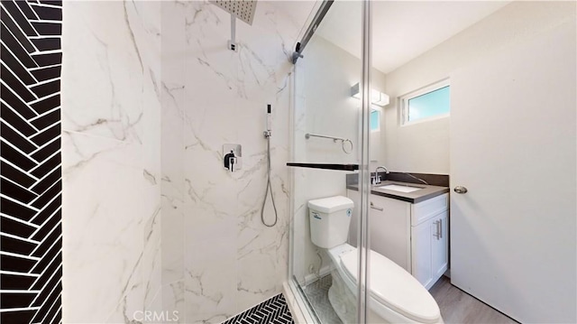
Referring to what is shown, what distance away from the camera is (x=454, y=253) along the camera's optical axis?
1440 millimetres

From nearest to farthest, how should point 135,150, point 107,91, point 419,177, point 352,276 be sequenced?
point 107,91 < point 135,150 < point 352,276 < point 419,177

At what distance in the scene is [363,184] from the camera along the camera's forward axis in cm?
71

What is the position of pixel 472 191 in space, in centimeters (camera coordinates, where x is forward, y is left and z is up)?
(134, -149, -24)

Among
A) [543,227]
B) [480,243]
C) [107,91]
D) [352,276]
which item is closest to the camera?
[107,91]

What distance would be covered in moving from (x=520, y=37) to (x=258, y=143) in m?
2.20

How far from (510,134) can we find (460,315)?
133 cm

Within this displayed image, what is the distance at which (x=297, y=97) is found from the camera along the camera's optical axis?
1.32 meters

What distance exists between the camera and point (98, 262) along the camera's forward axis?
0.46 meters

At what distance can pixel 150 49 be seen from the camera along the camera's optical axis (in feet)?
2.53

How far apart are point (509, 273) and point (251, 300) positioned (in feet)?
5.97

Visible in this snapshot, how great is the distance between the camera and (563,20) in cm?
113

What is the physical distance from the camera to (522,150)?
1121 millimetres

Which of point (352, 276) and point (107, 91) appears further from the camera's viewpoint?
point (352, 276)

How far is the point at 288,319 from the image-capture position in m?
1.08

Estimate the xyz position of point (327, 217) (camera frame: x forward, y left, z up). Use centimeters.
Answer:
(117, -27, -39)

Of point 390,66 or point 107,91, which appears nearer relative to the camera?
point 107,91

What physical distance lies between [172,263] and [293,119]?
119 centimetres

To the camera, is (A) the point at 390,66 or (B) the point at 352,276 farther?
(A) the point at 390,66

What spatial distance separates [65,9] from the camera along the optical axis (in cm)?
39

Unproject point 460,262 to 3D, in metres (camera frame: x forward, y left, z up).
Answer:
(1.41, -1.45, -0.85)

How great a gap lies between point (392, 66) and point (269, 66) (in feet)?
6.04

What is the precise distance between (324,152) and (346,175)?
10.7 inches
